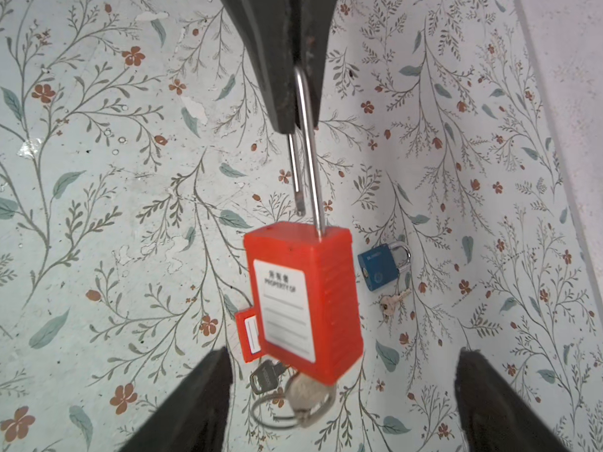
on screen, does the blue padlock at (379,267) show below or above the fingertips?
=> above
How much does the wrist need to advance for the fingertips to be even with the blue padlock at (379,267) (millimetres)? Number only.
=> 214
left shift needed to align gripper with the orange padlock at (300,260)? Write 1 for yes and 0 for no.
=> 1
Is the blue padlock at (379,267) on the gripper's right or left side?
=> right
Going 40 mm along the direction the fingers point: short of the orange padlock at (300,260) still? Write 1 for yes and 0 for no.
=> 0
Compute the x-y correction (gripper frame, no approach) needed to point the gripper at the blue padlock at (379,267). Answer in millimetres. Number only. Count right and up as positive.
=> (40, -149)
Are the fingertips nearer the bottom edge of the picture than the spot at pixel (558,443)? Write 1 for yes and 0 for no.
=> 0
